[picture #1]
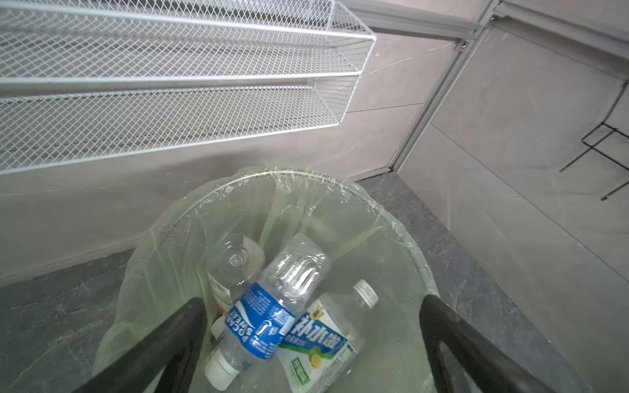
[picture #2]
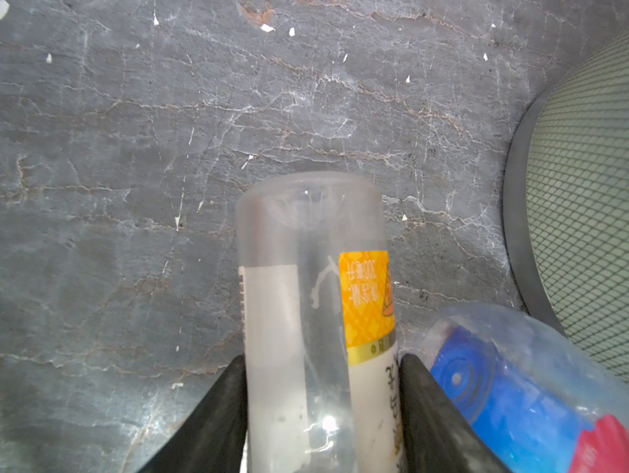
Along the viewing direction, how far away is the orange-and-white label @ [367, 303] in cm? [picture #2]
7.4
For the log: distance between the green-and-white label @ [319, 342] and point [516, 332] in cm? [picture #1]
55.7
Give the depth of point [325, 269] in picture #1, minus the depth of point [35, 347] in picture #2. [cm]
15.3
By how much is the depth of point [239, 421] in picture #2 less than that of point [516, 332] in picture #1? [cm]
41.8
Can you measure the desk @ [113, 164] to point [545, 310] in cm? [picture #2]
22.7
